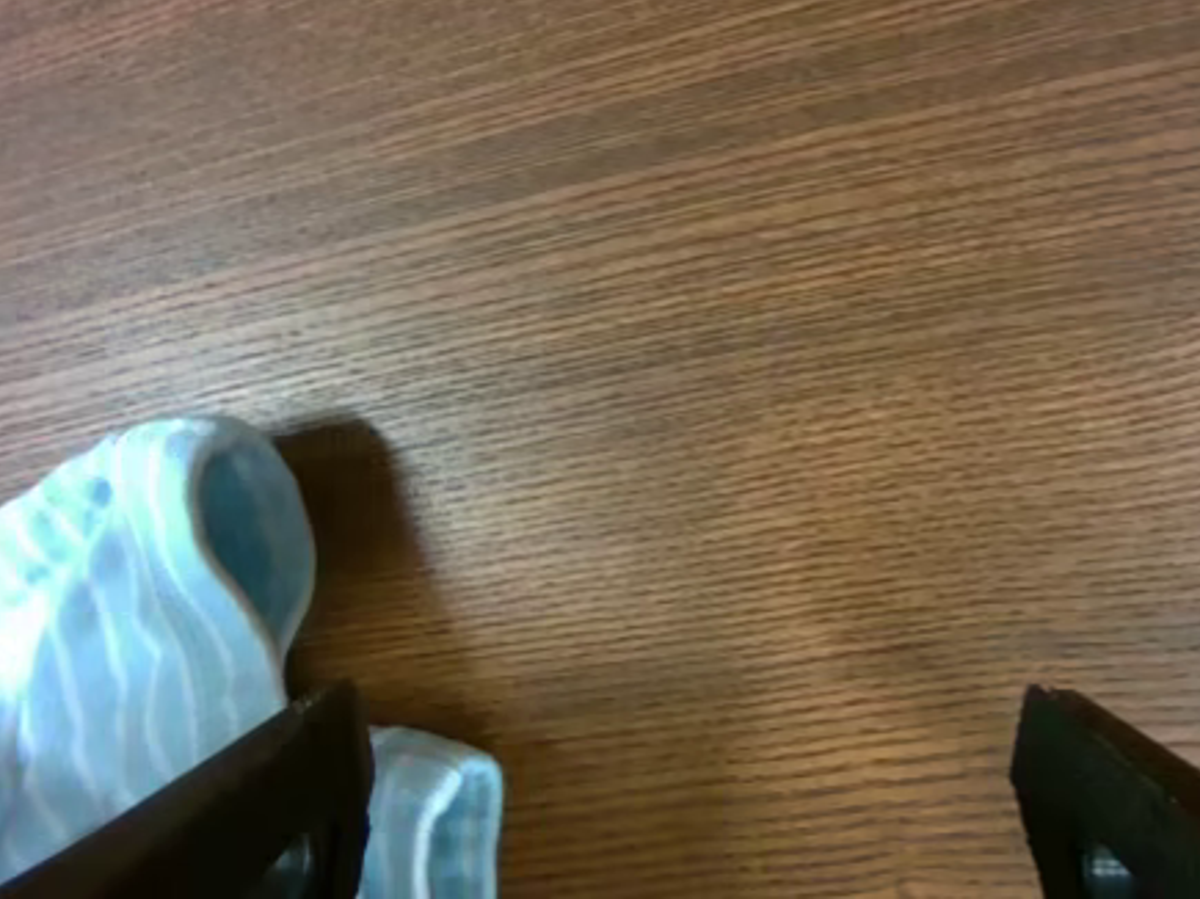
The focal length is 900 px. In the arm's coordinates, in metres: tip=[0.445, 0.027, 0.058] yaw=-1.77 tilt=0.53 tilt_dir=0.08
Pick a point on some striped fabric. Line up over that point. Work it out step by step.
Striped fabric: pixel (64, 652)
Where the gripper would land: (775, 621)
Error right in the image ~ -0.145 m
Error up in the image ~ -0.011 m
Image right, in the arm's axes = (cos(yaw), sin(yaw)) = (cos(-1.77), sin(-1.77)) = (-0.198, -0.980)
Image up, in the arm's axes = (-sin(yaw), cos(yaw)) = (0.980, -0.198)
Move = error right * image right + error up * image up = -0.145 * (-0.198, -0.980) + (-0.011) * (0.980, -0.198) = (0.018, 0.144) m
New position = tip + move = (0.445, 0.027) + (0.018, 0.144) = (0.463, 0.171) m
Length of the move = sqrt(0.018**2 + 0.144**2) = 0.145 m
Already lined up (within 0.02 m)? 0.145 >= 0.02, so no
